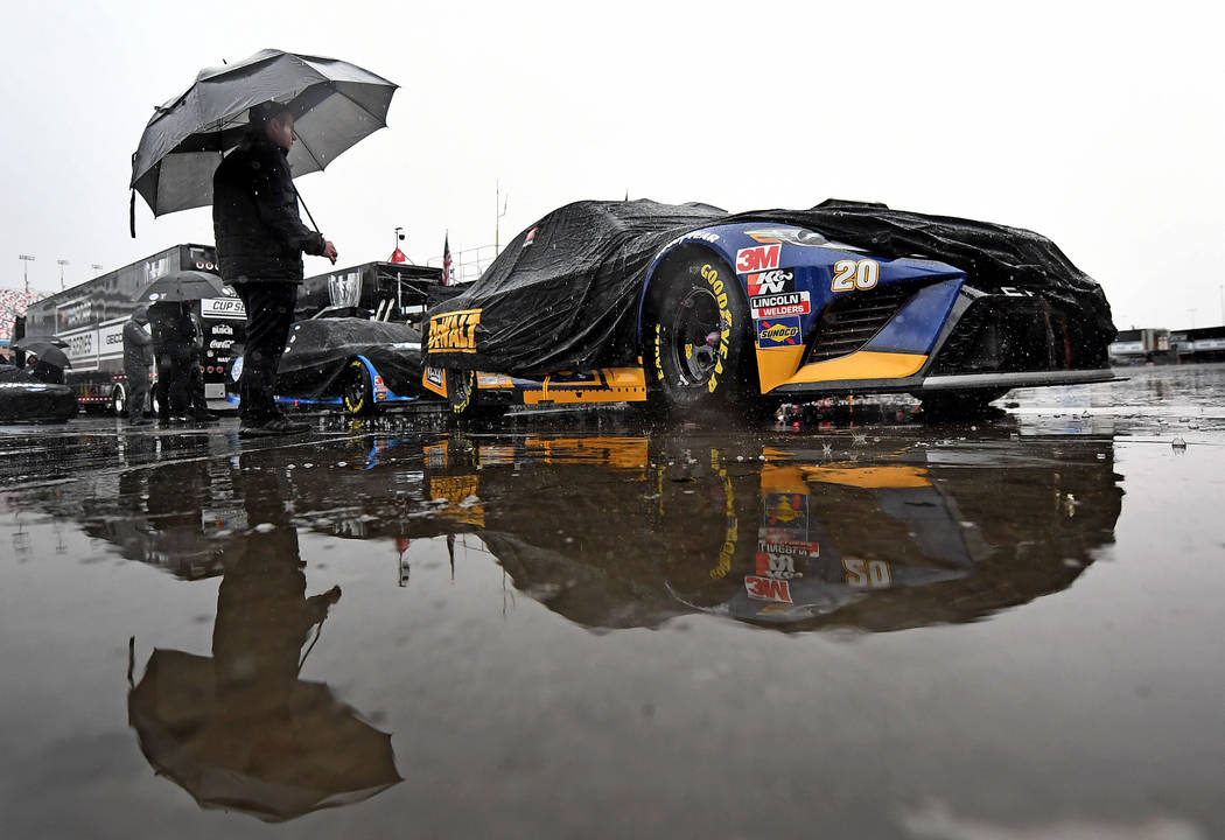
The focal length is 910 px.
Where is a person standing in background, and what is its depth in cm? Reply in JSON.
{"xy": [263, 256], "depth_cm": 486.5}
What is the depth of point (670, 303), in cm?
491.1
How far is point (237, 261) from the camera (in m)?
4.818
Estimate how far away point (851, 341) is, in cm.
406.6
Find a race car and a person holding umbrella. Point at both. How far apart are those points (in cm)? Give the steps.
Race car: at (765, 309), depth ≈ 425.3 cm
Person holding umbrella: at (258, 182), depth ≈ 480.8 cm
Difference in the image plane ≈ 268.0 cm
Depth difference = 480.8 - 425.3 = 55.5 cm
Distance = √(difference in the image plane² + depth difference²) = √(268.0² + 55.5²) = 273.7 cm
